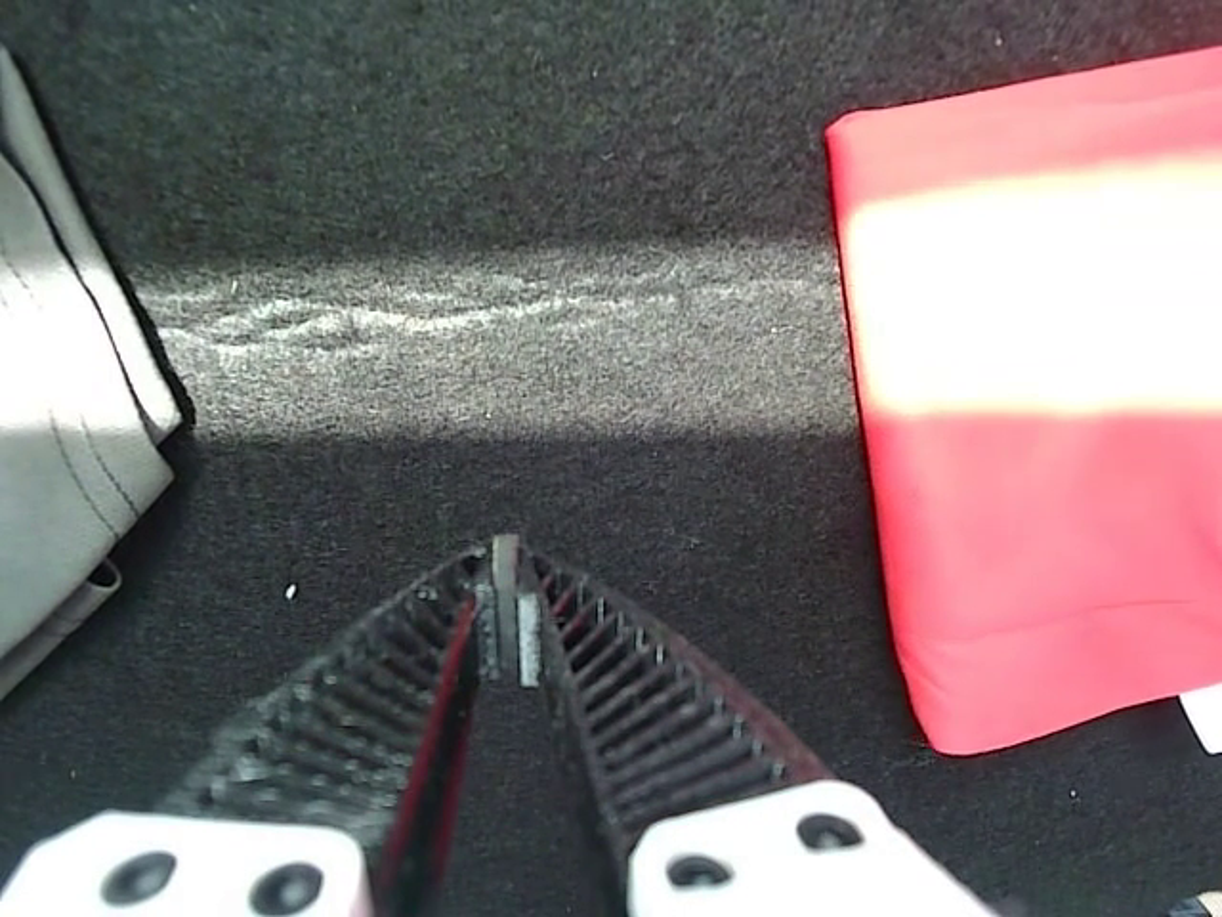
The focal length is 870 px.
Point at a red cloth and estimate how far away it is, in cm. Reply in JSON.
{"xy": [1028, 228], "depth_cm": 18.5}
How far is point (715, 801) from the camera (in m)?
0.083
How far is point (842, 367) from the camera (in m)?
0.200
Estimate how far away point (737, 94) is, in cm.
17.9
